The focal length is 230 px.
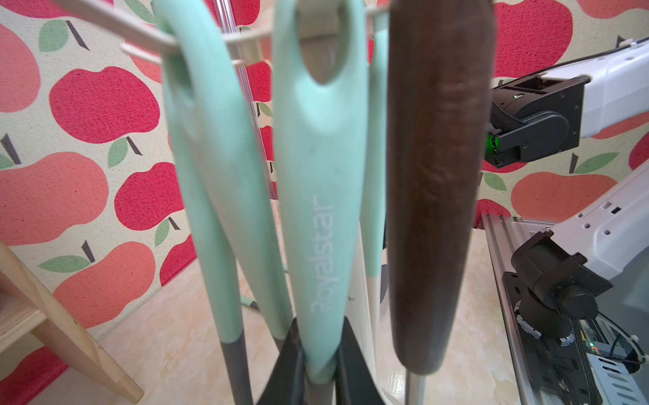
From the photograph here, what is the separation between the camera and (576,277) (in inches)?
11.05

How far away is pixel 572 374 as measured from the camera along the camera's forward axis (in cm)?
30.5

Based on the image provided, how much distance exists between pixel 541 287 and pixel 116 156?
77.7 centimetres

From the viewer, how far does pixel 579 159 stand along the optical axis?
496 millimetres

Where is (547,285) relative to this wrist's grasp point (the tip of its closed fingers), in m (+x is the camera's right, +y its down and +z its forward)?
(0.301, 0.057, 0.204)

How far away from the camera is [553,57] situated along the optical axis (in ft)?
1.441

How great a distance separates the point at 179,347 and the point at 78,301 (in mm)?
221

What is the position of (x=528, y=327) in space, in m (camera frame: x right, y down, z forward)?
(0.330, 0.192, 0.358)

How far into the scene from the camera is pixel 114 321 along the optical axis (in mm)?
489

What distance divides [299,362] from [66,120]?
23.84 inches

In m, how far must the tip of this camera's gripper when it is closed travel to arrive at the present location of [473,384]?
0.368

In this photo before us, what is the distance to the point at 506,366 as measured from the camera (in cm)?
33.2

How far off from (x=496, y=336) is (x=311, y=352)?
444mm

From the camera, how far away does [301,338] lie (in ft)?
0.233

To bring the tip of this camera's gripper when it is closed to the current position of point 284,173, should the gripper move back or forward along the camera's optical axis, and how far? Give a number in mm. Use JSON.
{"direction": "back", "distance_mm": 40}

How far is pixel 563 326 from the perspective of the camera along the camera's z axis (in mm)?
321

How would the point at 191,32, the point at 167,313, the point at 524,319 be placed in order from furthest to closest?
the point at 167,313 → the point at 524,319 → the point at 191,32

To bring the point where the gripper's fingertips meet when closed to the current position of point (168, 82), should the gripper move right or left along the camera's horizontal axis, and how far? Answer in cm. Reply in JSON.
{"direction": "left", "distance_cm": 3.6}

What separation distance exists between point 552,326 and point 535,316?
0.020 meters

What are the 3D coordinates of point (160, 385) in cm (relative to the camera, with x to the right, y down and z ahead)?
(-26.0, 28.8, 37.0)

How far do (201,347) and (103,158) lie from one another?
405 mm

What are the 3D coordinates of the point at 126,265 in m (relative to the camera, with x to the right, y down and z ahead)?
(-0.432, 0.141, 0.506)

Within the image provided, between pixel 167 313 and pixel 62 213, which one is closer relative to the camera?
pixel 62 213

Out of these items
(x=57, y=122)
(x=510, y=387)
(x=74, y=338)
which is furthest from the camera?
(x=57, y=122)

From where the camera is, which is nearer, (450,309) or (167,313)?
(450,309)

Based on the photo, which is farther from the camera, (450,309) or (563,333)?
(563,333)

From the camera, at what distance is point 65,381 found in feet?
1.292
